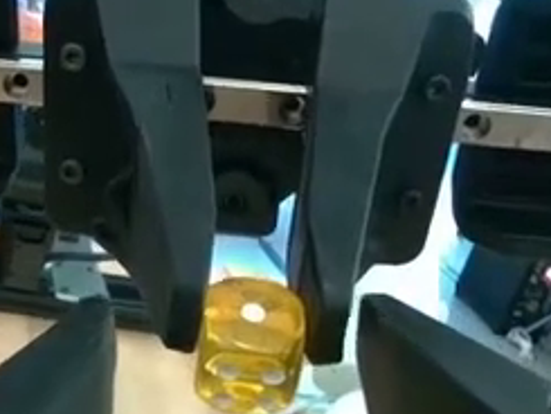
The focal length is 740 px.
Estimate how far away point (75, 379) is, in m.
0.080
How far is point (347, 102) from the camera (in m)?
0.122
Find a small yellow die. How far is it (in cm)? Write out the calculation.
Pixel: (250, 349)
Edge pixels: (199, 343), (304, 351)
Apparent size = √((304 - 199)² + (351 - 343)²) = 105 px
Physical size ≈ 1.3 cm
Depth = focal length × physical size / apparent size = 740 × 1.3 / 105 = 9.2 cm
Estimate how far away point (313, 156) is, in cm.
11.1
